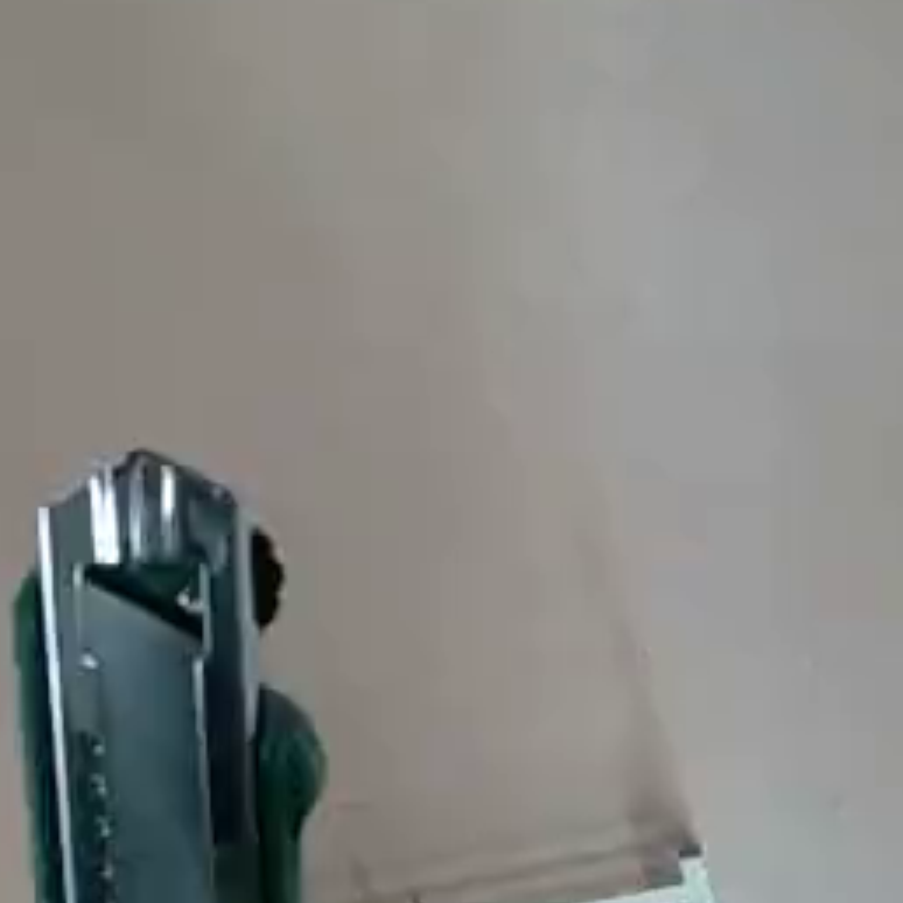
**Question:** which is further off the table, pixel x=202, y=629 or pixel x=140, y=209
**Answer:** Pixel x=202, y=629.

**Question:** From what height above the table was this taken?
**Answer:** 46.5 cm.

